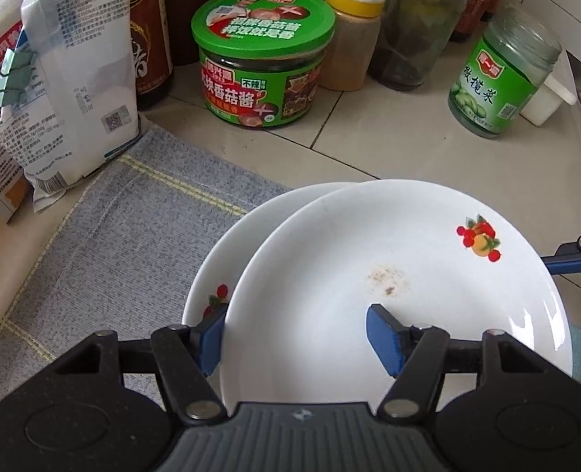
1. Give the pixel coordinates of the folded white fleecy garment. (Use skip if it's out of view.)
skip
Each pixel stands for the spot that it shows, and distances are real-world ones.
2. What is the direct line distance between the spot at (x=422, y=358) and the spot at (x=374, y=298)?
3.1 inches
3. Are the camera and the grey cloth @ (x=126, y=226) less than 10 inches apart? Write 1 for yes and 0 for no. (Use skip if it's out of view.)
1
